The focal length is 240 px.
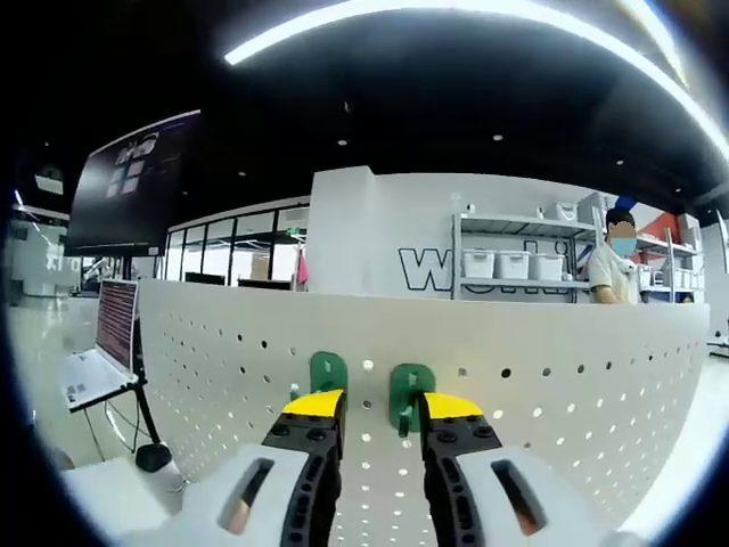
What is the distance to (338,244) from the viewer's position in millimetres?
2666

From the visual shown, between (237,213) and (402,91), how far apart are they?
3.469 meters

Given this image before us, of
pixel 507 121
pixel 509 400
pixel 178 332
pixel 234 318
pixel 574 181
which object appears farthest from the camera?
pixel 574 181

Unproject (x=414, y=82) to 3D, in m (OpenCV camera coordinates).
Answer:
(0.299, -1.667, 1.512)

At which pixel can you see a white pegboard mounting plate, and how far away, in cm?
(547, 364), 10.5 cm

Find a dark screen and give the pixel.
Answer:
(137, 193)

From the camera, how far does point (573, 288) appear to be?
6.675 feet

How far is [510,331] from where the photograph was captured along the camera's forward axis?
112mm

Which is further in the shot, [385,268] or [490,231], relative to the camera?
[385,268]

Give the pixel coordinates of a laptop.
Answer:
[98, 342]

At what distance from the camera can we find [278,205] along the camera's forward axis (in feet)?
11.526

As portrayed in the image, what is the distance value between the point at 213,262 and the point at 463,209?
444.2 cm

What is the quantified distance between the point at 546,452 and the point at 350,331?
15.5 centimetres

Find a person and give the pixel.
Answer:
(621, 272)

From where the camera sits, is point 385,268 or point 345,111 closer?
point 345,111

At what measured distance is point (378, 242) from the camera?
2.710 m

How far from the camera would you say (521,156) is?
2138 mm

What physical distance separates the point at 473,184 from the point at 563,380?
9.403 ft

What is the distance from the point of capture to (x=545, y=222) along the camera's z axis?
6.003 ft

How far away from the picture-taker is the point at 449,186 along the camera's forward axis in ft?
8.451

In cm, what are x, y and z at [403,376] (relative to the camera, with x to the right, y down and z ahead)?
(1.4, 5.3, 12.4)
